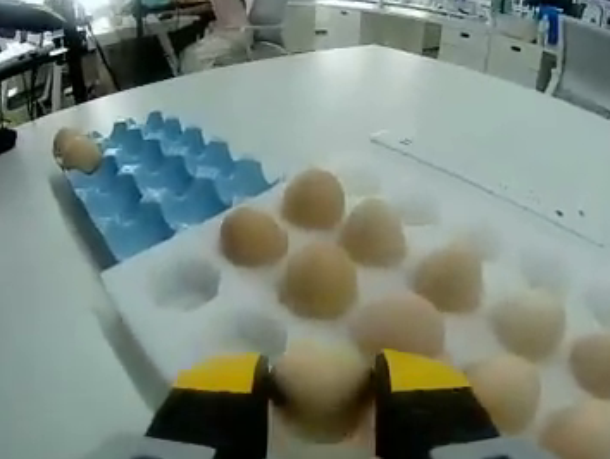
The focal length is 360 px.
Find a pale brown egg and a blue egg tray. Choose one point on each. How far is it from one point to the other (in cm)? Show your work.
Pale brown egg: at (312, 202), depth ≈ 22.9 cm
Blue egg tray: at (164, 180), depth ≈ 28.3 cm
Gap across the image ≈ 12.5 cm
Depth gap = 28.3 - 22.9 = 5.4 cm
Total distance = √(gap across the image² + depth gap²) = √(12.5² + 5.4²) = 13.6 cm
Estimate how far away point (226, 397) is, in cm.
7.4
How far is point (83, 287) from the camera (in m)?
0.205
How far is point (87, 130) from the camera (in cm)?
43.5
